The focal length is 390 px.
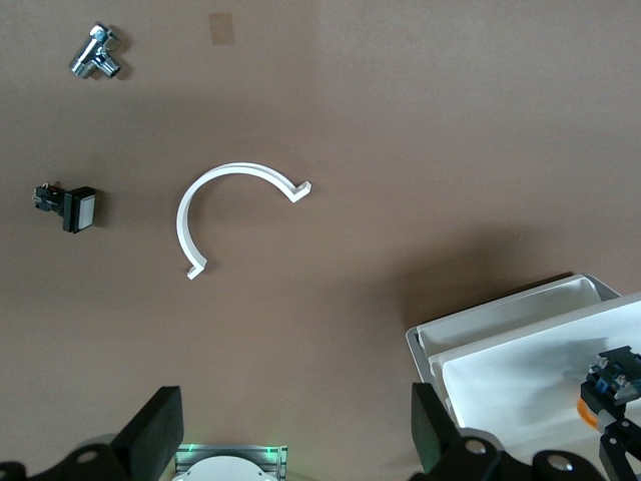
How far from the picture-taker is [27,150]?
44.5cm

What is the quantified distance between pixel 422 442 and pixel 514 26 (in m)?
0.456

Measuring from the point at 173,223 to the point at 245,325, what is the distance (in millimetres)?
178

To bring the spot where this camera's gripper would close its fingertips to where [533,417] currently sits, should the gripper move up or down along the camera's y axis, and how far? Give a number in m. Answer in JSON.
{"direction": "down", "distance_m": 0.136}

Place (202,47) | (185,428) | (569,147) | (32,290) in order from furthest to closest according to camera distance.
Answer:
(185,428) > (32,290) > (569,147) > (202,47)

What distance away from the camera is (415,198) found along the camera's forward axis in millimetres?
498

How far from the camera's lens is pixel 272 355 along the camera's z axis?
0.589 meters

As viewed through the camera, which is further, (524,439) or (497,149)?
(497,149)

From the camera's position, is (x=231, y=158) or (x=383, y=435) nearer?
(x=231, y=158)

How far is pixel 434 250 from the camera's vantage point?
0.530 metres

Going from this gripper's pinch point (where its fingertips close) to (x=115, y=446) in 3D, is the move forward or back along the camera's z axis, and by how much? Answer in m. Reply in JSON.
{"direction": "back", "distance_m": 0.051}

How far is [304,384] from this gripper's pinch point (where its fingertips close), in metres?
0.480

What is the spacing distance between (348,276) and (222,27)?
334 millimetres

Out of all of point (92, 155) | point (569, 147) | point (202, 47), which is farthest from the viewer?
point (569, 147)

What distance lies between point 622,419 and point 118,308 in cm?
60.9

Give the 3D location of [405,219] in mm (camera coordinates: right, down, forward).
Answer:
(107, -33, 509)

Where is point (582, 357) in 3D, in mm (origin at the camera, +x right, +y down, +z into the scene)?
(325, 141, 483)

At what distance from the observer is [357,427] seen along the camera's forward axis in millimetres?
665

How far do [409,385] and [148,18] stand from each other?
0.609 m

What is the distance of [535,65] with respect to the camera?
1.440 ft

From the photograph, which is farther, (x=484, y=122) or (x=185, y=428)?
(x=185, y=428)

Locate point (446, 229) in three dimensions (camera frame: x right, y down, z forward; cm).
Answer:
(16.4, -2.0, 51.9)

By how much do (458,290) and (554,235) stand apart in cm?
14.9

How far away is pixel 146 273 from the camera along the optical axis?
20.44 inches

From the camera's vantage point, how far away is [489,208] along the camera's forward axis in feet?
1.670

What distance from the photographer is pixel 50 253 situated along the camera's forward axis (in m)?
0.498

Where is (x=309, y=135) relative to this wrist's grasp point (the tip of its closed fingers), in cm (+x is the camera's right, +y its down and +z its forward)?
(-0.6, -19.1, 29.3)
